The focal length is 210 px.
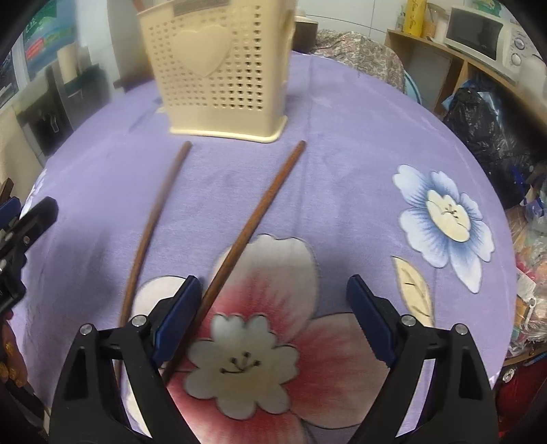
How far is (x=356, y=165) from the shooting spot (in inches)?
7.14

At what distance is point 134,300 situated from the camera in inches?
4.26

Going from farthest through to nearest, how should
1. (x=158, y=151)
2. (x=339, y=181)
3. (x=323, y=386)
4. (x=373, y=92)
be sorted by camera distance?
(x=373, y=92), (x=158, y=151), (x=339, y=181), (x=323, y=386)

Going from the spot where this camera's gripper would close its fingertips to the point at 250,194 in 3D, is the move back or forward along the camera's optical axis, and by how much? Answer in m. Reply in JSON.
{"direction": "forward", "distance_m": 0.029}

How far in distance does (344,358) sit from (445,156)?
0.922 ft

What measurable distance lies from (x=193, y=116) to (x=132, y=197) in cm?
10.4

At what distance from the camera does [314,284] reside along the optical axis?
0.120 meters

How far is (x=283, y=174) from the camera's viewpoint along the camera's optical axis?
16.7 cm

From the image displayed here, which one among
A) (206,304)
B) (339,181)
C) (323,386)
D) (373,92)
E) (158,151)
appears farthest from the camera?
(373,92)

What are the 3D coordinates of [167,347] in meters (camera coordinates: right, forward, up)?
(-0.043, 0.067, -0.052)

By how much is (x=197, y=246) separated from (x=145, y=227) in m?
0.049

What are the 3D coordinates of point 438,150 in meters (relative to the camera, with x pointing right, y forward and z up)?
(0.227, 0.211, 0.096)

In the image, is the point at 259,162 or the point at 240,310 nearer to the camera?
the point at 240,310

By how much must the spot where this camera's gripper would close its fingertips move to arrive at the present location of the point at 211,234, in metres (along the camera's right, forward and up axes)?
(-0.043, 0.009, 0.027)

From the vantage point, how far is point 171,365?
0.088 m

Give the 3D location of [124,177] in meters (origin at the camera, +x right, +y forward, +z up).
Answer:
(-0.150, 0.170, 0.044)

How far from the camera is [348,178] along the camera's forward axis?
0.561 feet

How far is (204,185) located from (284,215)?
0.234 ft

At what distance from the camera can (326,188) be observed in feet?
0.535

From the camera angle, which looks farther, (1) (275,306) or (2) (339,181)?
(2) (339,181)

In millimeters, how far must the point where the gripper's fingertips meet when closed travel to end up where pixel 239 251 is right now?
28

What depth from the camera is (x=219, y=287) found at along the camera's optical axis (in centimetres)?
11.7

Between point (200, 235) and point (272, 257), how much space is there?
52mm

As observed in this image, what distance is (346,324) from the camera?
0.345 ft

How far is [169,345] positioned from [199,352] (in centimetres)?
3.3

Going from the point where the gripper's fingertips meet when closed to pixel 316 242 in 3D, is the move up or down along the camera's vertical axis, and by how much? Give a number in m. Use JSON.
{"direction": "up", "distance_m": 0.022}

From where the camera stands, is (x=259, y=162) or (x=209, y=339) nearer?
(x=209, y=339)
